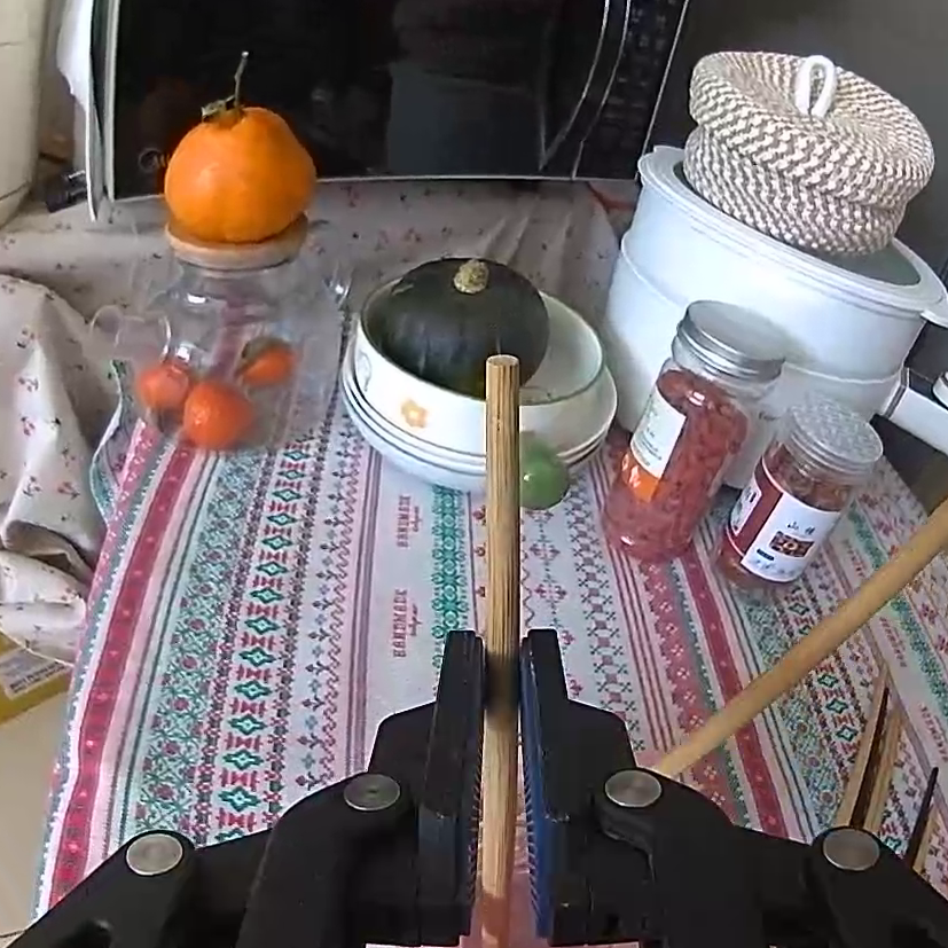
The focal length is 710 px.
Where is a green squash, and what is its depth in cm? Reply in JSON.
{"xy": [444, 318], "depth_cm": 38.2}
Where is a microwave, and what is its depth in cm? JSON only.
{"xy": [438, 7], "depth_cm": 40.5}
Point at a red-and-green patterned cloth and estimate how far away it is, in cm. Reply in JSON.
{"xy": [272, 602], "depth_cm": 32.9}
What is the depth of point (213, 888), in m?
0.062
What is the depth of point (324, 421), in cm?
44.3
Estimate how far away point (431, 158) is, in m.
0.491
